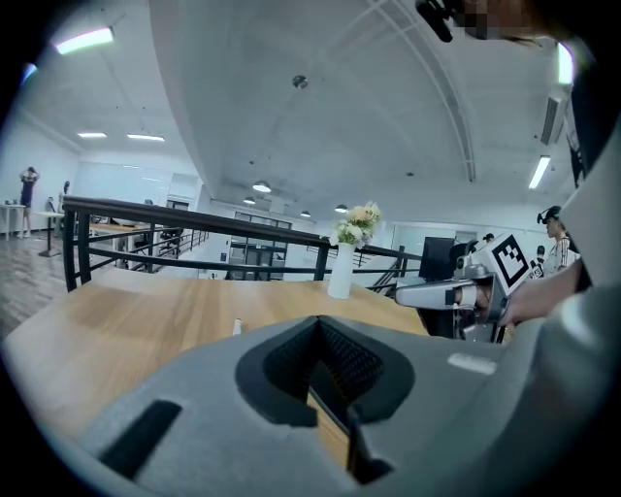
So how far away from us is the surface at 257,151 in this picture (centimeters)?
Roughly 349.5 centimeters from the viewpoint.
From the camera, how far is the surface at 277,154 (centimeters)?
That's 367.9 centimeters.
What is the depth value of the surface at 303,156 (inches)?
Maybe 147.9 inches.
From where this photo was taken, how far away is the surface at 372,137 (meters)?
About 2.738 meters from the camera.
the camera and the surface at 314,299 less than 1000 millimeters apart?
Yes.
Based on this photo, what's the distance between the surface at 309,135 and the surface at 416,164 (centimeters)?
~292.2 centimeters
